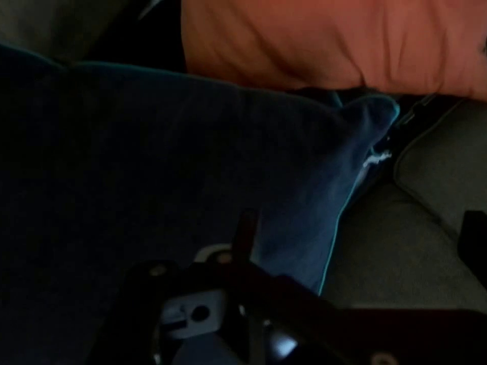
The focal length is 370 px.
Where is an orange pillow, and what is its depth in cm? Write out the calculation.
Pixel: (395, 46)
Edges: (184, 50), (484, 50)
Apparent size = 484 - 184 = 300 px
Actual size: about 31.5 cm
Distance from the camera = focal length * actual size / apparent size = 370 * 31.5 / 300 = 38.9 cm
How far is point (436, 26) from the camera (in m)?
0.370
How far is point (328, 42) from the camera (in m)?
0.358
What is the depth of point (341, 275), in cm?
54.0
